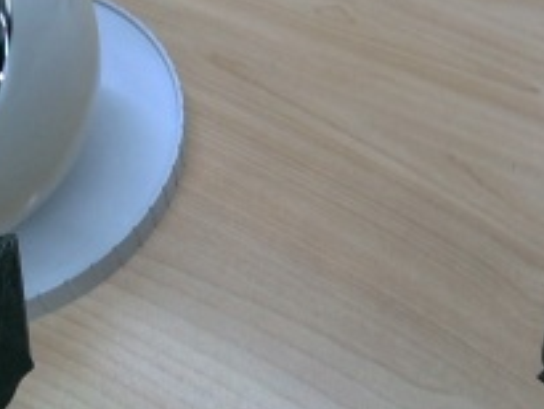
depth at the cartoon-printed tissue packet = cartoon-printed tissue packet not found
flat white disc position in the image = (131, 155)
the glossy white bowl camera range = 6 inches
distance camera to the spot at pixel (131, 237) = 8 inches
